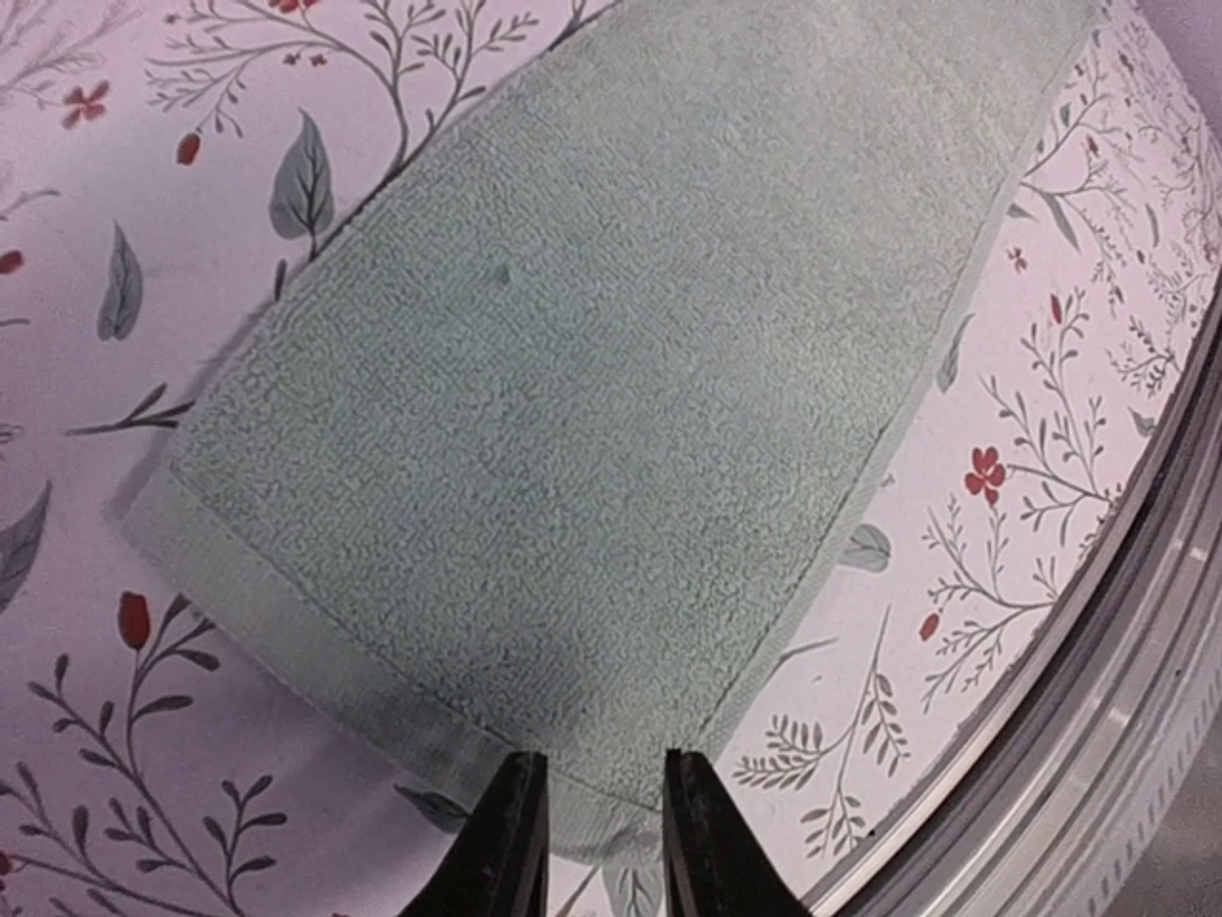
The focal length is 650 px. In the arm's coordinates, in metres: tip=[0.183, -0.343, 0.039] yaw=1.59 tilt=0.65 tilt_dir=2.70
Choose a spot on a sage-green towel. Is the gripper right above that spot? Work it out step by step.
Sage-green towel: at (524, 486)
Where the gripper would land: (555, 723)
Offset right in the picture ≈ -0.007 m
Offset up in the picture ≈ 0.049 m
Picture right, in the arm's axes = (cos(yaw), sin(yaw)) = (cos(1.59), sin(1.59)) = (-0.019, 1.000)
Picture up, in the arm's axes = (-sin(yaw), cos(yaw)) = (-1.000, -0.019)
Move = offset right · picture right + offset up · picture up = -0.007 · (-0.019, 1.000) + 0.049 · (-1.000, -0.019) = (-0.049, -0.008) m
Goal = tip + move = (0.183, -0.343) + (-0.049, -0.008) = (0.134, -0.351) m
Length of the move = √((-0.049)² + (-0.008)²) = 0.050 m
Lined up (within 0.02 m)? 0.050 ≥ 0.02, so no
